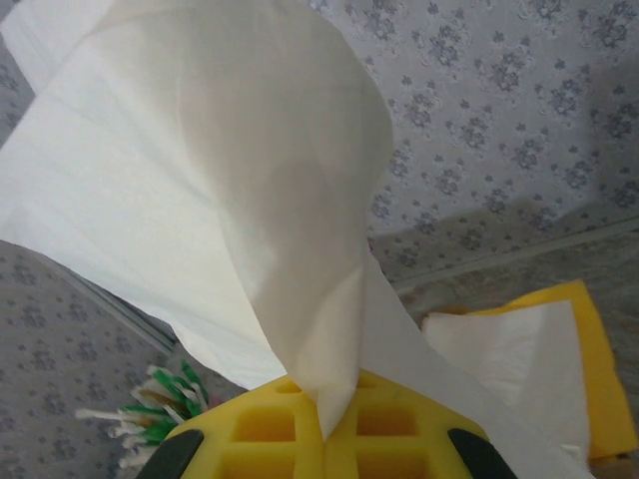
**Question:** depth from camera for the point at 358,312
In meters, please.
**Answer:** 0.062 m

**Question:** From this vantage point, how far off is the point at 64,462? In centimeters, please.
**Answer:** 73.7 cm

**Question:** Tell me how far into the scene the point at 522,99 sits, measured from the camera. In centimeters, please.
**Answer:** 51.0 cm

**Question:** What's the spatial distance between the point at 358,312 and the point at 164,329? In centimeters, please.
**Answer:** 103.5 cm

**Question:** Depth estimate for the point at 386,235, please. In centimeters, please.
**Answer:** 69.5 cm

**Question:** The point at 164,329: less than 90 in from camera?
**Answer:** yes

